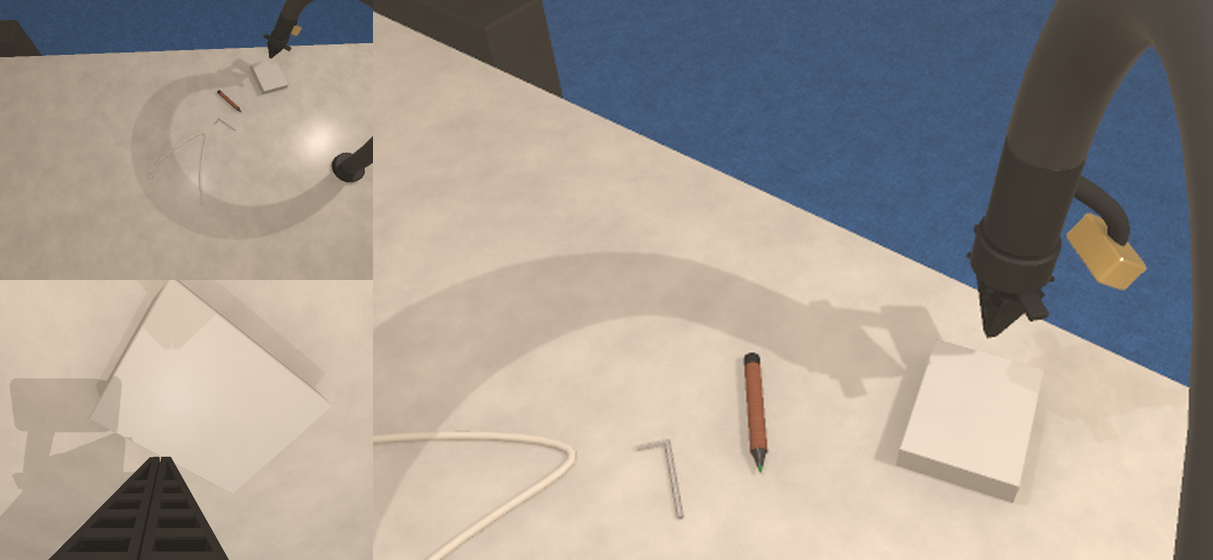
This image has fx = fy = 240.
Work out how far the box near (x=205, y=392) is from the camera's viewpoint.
13.6 centimeters
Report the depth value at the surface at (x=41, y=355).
15.0 centimeters
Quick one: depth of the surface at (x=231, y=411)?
14.3 centimeters
